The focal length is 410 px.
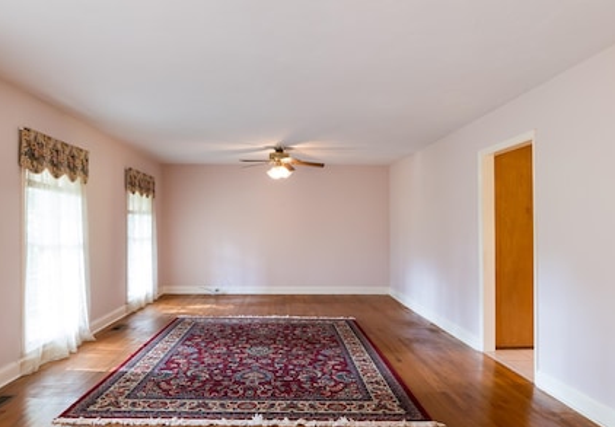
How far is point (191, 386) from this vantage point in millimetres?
3286

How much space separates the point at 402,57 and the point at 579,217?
5.75 feet

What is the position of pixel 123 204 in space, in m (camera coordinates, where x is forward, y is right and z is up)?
(5.91, -2.72, 0.12)

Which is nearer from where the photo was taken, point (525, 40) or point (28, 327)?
point (525, 40)

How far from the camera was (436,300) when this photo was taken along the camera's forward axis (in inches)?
226

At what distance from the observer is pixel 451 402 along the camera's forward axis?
10.2 feet

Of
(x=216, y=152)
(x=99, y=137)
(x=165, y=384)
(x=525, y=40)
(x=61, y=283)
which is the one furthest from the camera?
(x=216, y=152)

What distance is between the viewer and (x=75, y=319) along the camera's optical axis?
14.1ft

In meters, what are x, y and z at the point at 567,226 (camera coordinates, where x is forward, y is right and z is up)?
(3.18, 1.99, -0.10)

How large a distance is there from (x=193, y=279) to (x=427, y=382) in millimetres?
5527

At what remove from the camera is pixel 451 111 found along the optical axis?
168 inches

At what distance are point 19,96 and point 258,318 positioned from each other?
12.7 feet

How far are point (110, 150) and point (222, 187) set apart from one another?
2.69 m

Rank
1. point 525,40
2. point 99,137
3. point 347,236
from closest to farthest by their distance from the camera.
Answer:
1. point 525,40
2. point 99,137
3. point 347,236

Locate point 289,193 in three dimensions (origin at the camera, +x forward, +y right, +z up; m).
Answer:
(8.07, -0.38, 0.40)

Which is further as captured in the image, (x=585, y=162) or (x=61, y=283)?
(x=61, y=283)

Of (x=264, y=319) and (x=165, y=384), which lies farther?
(x=264, y=319)

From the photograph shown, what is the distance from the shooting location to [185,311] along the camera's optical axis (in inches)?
247

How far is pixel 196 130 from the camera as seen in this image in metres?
4.99

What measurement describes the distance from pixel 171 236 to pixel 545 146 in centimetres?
657

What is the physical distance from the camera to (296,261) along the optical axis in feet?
26.5

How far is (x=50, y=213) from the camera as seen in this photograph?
401 centimetres

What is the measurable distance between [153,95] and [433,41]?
2.42 meters
